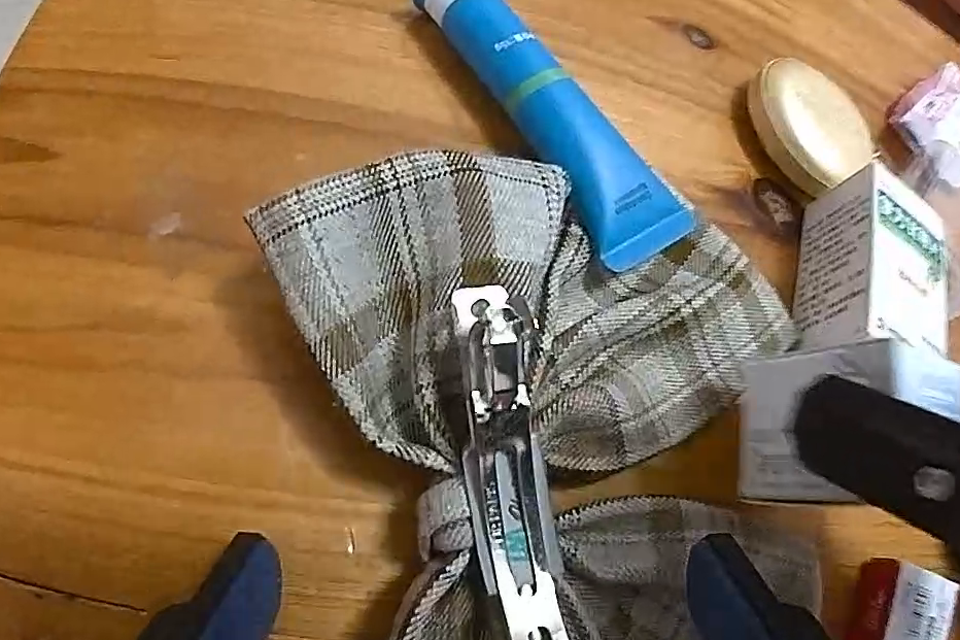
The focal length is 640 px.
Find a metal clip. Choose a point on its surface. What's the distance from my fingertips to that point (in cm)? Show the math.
Where the fingertips would meet: at (479, 541), depth ≈ 13.1 cm
Metal clip: at (519, 559), depth ≈ 10.6 cm
Forward = object depth − fingertip depth = 10.6 − 13.1 = -2.5 cm
Right of the fingertips ≈ 0.7 cm
Down from the fingertips ≈ -0.3 cm
Straight-line distance = √(forward² + right² + down²) = √((-2.5)² + 0.7² + (-0.3)²) = 2.6 cm
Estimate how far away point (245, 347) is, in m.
0.123
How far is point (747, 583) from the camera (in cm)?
9.0
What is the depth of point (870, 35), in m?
0.229
